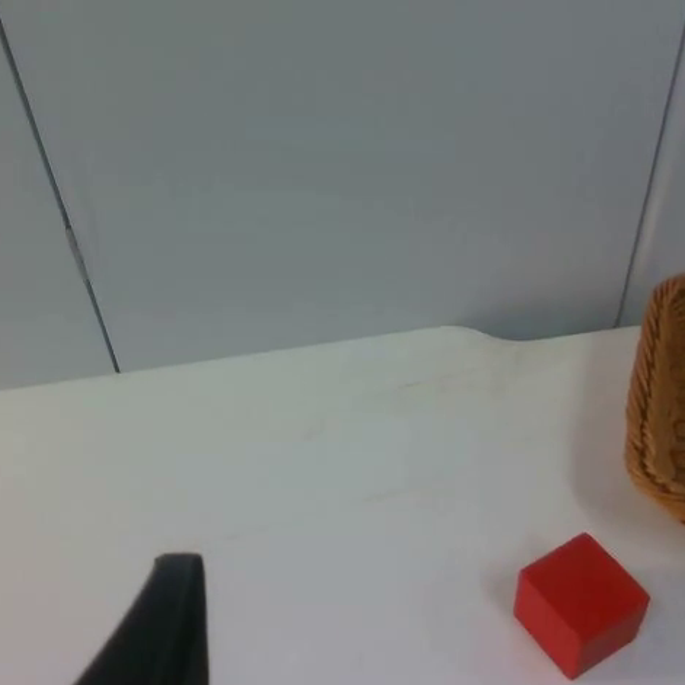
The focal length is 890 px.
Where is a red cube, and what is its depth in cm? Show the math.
Position in the image: (581, 602)
Edges: (542, 557), (617, 649)
Apparent size = √((617 − 542)² + (649 − 557)²) = 119 px
Actual size ≈ 6.2 cm
Depth = focal length × actual size ÷ apparent size = 890 × 6.2 ÷ 119 = 46.4 cm
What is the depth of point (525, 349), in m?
0.677
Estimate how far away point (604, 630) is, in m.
0.460
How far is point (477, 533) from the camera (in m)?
0.569
